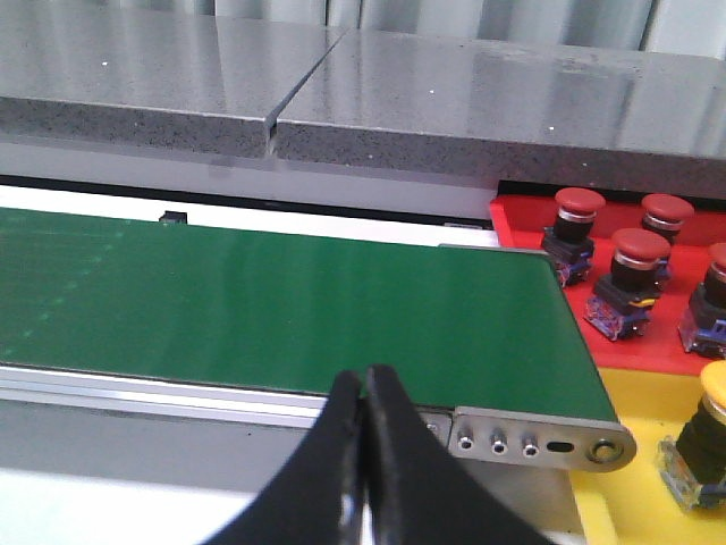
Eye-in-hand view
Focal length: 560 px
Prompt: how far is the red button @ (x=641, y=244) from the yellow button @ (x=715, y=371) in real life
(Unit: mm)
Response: approx. 129mm

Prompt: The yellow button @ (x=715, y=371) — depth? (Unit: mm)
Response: approx. 274mm

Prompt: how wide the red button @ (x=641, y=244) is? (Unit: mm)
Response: approx. 35mm

